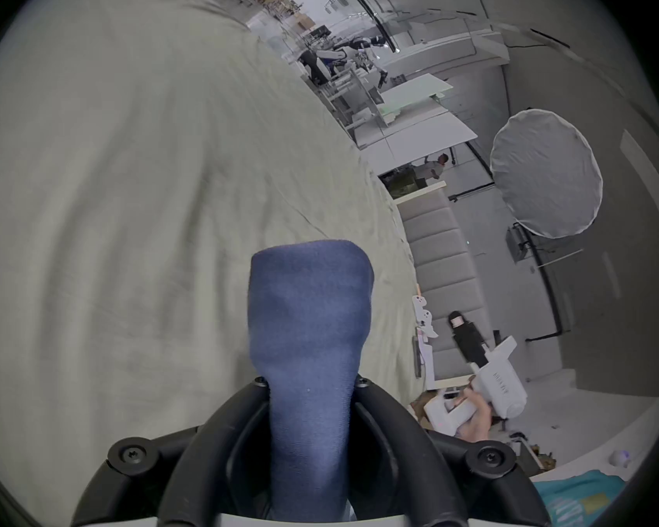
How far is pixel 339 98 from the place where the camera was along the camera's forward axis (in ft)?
14.191

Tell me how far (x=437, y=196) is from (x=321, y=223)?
47.38 inches

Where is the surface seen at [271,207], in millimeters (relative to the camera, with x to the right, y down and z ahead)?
(-78, -76, 288)

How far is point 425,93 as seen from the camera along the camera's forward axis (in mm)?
2940

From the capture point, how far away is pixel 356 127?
3.970 meters

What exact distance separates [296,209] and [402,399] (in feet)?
1.867

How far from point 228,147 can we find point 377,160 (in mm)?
3300

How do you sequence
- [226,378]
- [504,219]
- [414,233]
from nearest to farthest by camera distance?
[226,378], [414,233], [504,219]

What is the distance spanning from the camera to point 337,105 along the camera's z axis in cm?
395.5

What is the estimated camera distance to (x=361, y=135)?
370.2cm

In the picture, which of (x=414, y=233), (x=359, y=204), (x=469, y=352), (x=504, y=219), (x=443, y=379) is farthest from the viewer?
(x=504, y=219)

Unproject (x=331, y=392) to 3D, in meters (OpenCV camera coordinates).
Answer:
(0.002, 0.052, 0.080)

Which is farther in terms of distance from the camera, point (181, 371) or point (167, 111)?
point (167, 111)

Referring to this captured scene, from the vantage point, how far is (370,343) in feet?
1.437

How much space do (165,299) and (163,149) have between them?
0.495 feet

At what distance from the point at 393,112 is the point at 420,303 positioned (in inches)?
142.18

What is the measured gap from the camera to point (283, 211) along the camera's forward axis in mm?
311

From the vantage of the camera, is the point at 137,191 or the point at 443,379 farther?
the point at 443,379

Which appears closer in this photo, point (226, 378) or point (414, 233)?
point (226, 378)

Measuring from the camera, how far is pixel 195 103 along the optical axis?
0.207 m

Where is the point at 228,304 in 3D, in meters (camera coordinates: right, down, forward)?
(-0.092, 0.038, 0.187)

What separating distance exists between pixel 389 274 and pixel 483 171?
9133 millimetres

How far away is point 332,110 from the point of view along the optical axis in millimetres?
3340
